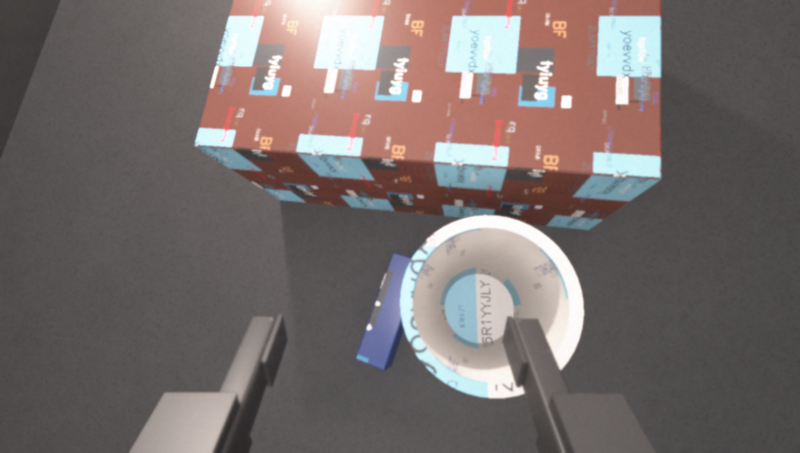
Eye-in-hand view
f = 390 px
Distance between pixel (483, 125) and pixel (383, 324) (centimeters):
13.6
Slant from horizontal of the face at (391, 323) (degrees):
0
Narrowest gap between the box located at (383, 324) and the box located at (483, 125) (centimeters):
3.4
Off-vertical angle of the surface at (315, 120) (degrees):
90
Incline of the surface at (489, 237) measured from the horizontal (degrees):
87
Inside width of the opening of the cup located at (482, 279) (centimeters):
6.3
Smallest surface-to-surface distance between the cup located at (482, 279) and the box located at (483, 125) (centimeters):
2.6
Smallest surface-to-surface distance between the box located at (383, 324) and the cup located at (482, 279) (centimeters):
1.4
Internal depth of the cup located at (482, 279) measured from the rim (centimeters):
10.8
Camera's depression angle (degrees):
74
